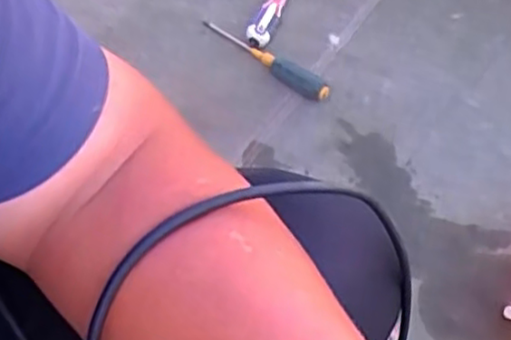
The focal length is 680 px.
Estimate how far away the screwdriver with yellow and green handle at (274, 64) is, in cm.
102.4
